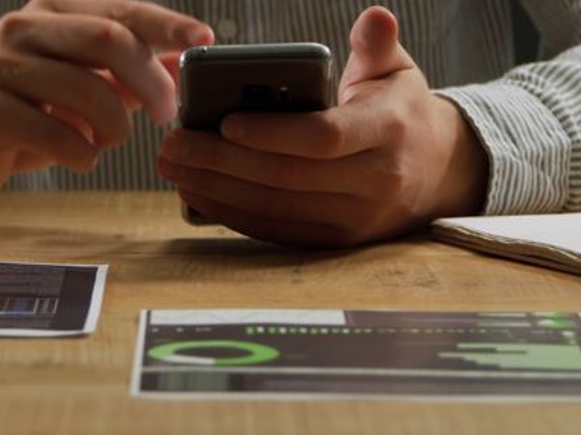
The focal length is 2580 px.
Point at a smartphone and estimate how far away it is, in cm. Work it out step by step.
Pixel: (251, 85)
Edges: (177, 111), (332, 57)
Size in pixels = √((332 − 177)² + (111 − 57)²) = 164 px
True size ≈ 7.1 cm
Distance = focal length × true size ÷ size in pixels = 2580 × 7.1 ÷ 164 = 111.7 cm
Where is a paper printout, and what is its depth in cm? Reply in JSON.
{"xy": [513, 356], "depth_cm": 94.1}
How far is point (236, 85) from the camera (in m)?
1.13
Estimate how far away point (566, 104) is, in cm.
130.7
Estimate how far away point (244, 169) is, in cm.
113.8
